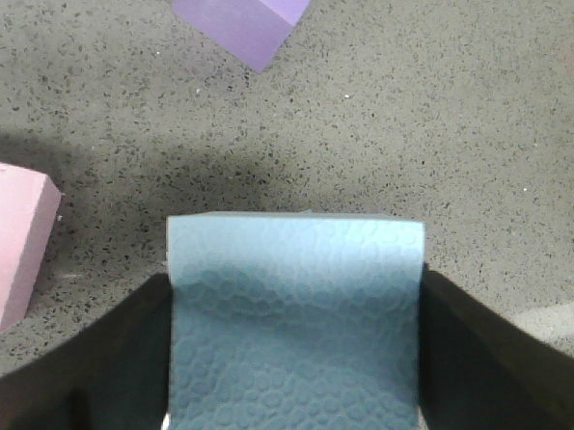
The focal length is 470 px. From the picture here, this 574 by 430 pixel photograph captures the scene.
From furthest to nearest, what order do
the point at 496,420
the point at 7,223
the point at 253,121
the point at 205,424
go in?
the point at 253,121
the point at 7,223
the point at 205,424
the point at 496,420

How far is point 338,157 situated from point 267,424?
0.655ft

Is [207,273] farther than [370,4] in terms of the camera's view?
No

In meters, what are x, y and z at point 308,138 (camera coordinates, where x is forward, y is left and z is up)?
(0.281, -0.013, 0.046)

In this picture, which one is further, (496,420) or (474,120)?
(474,120)

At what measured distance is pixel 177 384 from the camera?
10.7 centimetres

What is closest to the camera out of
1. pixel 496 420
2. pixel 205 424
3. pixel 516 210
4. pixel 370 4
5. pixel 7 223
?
pixel 496 420

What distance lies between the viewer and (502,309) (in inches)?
12.44

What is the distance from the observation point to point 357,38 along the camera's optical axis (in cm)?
29.9

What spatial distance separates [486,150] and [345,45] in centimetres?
12.3

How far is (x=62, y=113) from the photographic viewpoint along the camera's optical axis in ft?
0.775

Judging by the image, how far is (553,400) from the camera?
0.217ft

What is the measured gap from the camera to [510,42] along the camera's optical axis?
344 mm

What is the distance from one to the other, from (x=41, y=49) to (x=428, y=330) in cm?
22.9

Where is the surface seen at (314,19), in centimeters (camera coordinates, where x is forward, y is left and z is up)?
(29.0, -1.7, 12.2)

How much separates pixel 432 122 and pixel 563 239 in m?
0.132

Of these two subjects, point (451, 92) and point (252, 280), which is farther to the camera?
point (451, 92)

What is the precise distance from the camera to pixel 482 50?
1.095ft

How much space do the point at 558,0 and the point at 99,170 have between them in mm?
364

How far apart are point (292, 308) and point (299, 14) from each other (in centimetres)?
16.0

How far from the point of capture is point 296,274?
0.355 feet

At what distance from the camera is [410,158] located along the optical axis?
0.997ft

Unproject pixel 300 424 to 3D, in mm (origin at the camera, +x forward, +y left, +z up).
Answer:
(107, -3, -46)
